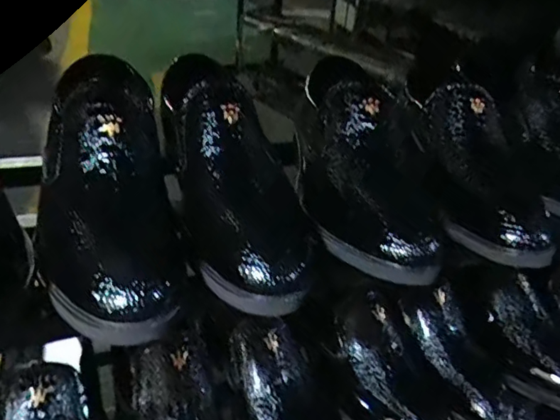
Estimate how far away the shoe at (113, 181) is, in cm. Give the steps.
Edge pixels: (75, 61), (133, 345)
Real size across the view: about 18.5 cm
Apparent size = sqrt((133 - 75)^2 + (345 - 61)^2) = 290 px
Focal length: about 540 px
Distance = focal length * real size / apparent size = 540 * 18.5 / 290 = 34.4 cm
